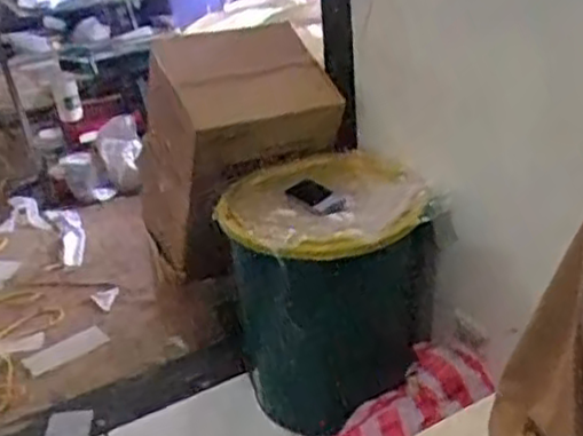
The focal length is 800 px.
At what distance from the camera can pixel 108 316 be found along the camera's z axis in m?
2.30

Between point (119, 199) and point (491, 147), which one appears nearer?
point (491, 147)

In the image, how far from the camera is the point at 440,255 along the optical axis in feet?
5.64

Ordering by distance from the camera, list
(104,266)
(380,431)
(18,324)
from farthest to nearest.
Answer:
(104,266), (18,324), (380,431)

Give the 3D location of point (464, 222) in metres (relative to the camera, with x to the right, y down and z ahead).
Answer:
(0.370, 0.010, 1.704)

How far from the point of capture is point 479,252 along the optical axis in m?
1.69

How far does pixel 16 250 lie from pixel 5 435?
0.89m

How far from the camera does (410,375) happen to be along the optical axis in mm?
1660

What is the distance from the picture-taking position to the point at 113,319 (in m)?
2.32

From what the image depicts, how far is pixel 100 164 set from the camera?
2883 mm

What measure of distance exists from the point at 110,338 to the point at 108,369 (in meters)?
0.16

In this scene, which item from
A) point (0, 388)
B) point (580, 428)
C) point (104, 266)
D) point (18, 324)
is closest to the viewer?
point (580, 428)

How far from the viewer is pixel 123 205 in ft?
9.41

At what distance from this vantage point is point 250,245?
1535mm

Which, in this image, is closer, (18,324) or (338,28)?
(338,28)

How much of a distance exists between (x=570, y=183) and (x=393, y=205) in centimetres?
39.2

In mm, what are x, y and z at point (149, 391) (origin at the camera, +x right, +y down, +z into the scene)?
(-341, 419, 1951)

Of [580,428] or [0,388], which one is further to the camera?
[0,388]

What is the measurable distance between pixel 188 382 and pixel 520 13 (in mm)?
1160

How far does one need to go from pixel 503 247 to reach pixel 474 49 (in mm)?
421

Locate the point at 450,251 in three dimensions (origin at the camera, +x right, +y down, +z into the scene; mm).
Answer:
(340, 71, 1704)

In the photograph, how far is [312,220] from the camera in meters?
1.56

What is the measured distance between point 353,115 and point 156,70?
434 millimetres
